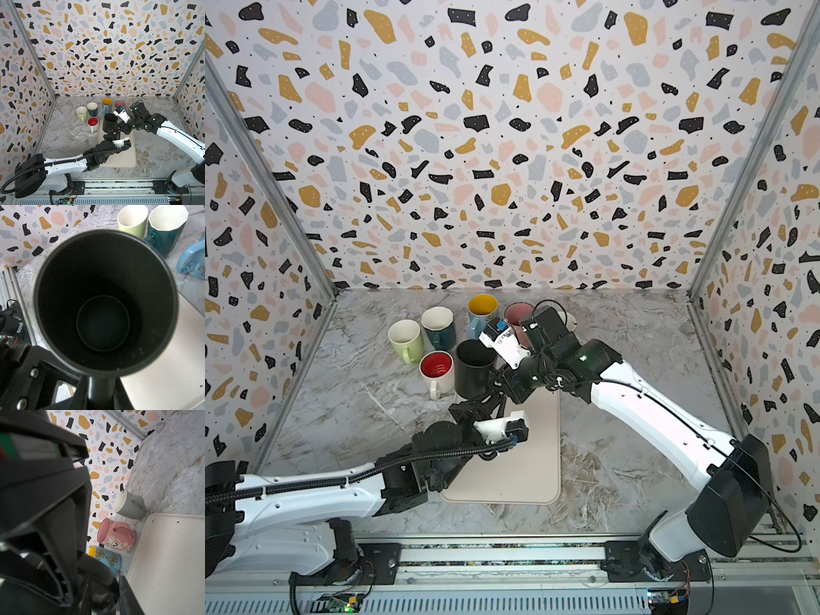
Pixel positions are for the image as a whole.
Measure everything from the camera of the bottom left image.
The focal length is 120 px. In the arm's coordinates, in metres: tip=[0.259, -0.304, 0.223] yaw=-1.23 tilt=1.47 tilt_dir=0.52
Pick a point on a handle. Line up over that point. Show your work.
Handle: at (100, 575)
Spot straight below the gripper: (105, 584)
Offset right in the picture ~ 0.011 m (measured parallel to the ground, though from here the point appears left of the landing spot)
Offset up in the picture ~ -0.001 m
Picture right, in the arm's axes = (cos(yaw), sin(yaw)) = (cos(-1.23), sin(-1.23)) = (0.334, -0.942)
Picture up, in the arm's axes = (-sin(yaw), cos(yaw)) = (0.942, 0.334)
Move = offset right * picture right + offset up * picture up = 0.011 * (0.334, -0.942) + (-0.001) * (0.942, 0.334) = (0.003, -0.011) m
Target = tip + move = (0.259, -0.304) + (0.003, -0.011) = (0.262, -0.315) m
Distance to move = sqrt(0.003**2 + (-0.011)**2) = 0.011 m
Lined up already (within 0.02 m)? 0.011 < 0.02, so yes
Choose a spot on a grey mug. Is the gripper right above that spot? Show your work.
Grey mug: at (129, 505)
Spot straight below the gripper: (105, 584)
Offset right in the picture ~ -0.049 m (measured parallel to the ground, though from here the point appears right of the landing spot)
Offset up in the picture ~ 0.272 m
Picture right, in the arm's axes = (cos(yaw), sin(yaw)) = (cos(-1.23), sin(-1.23)) = (0.334, -0.942)
Picture up, in the arm's axes = (-sin(yaw), cos(yaw)) = (0.942, 0.334)
Move = offset right * picture right + offset up * picture up = -0.049 * (0.334, -0.942) + 0.272 * (0.942, 0.334) = (0.240, 0.137) m
Target = tip + move = (0.259, -0.304) + (0.240, 0.137) = (0.499, -0.167) m
Distance to move = sqrt(0.240**2 + 0.137**2) = 0.276 m
Lined up (within 0.02 m)? 0.276 >= 0.02, so no
